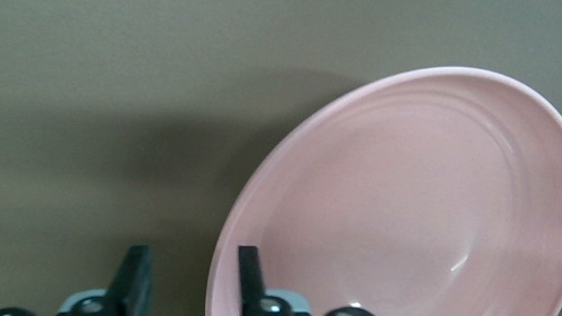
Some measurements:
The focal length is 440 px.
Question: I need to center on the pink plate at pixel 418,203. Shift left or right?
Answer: right

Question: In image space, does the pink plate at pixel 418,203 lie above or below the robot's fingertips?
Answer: above

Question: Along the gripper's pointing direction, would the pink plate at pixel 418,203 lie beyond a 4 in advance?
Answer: no

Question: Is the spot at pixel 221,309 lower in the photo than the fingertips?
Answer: yes

